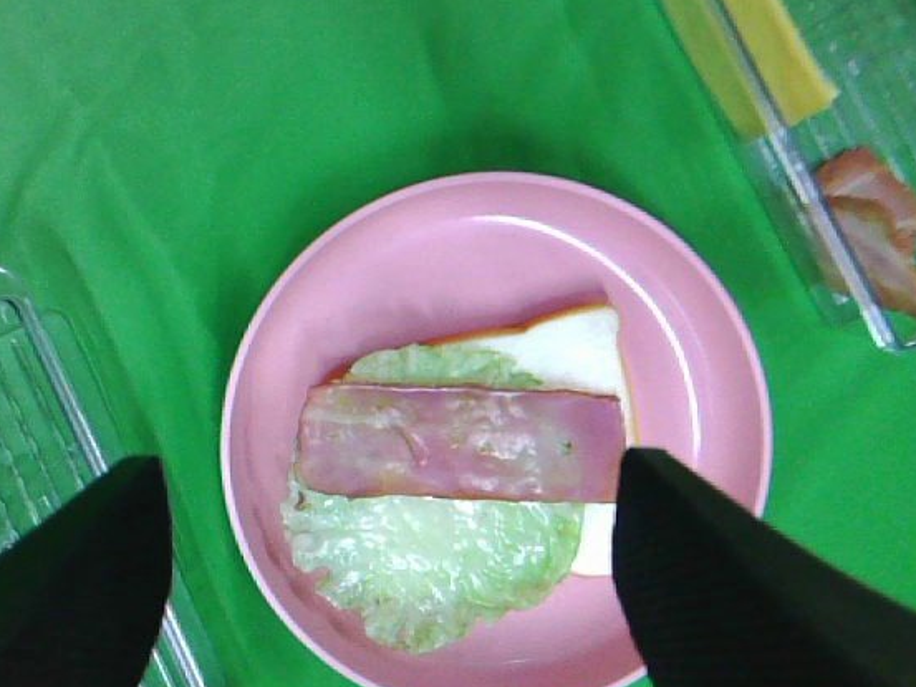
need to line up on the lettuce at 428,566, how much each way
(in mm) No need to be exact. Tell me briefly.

Jog 17 mm right and 138 mm down.

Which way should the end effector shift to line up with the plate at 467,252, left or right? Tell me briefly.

Hmm, right.

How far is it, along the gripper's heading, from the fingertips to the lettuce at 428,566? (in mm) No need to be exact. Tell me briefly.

157 mm.

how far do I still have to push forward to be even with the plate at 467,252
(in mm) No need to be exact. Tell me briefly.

Looks like 214 mm.

